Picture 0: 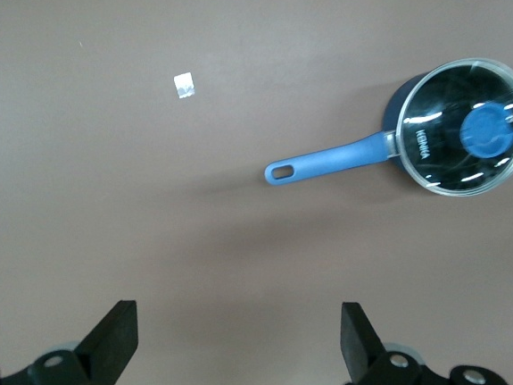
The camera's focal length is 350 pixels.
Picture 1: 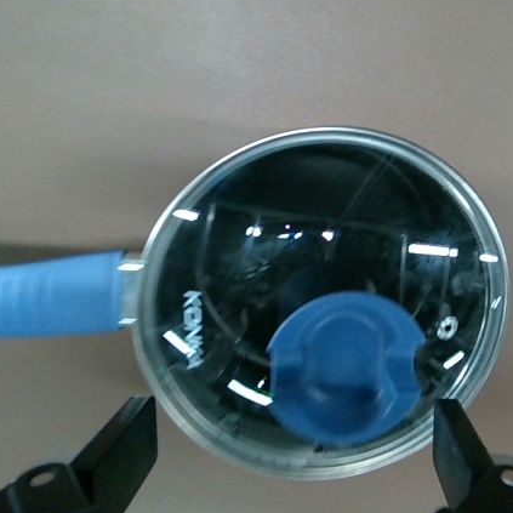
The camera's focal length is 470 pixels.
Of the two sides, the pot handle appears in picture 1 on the left.
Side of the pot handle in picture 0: right.
